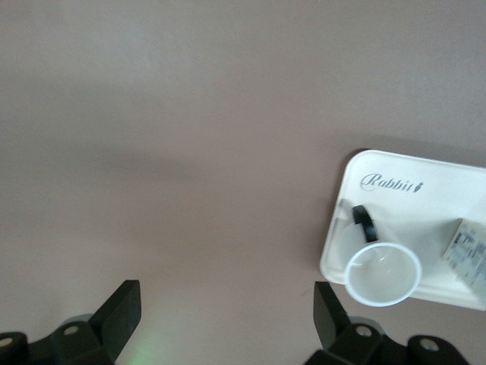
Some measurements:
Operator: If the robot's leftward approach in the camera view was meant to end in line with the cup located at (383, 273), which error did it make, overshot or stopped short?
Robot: overshot
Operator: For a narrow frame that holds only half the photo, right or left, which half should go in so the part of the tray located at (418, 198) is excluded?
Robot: left
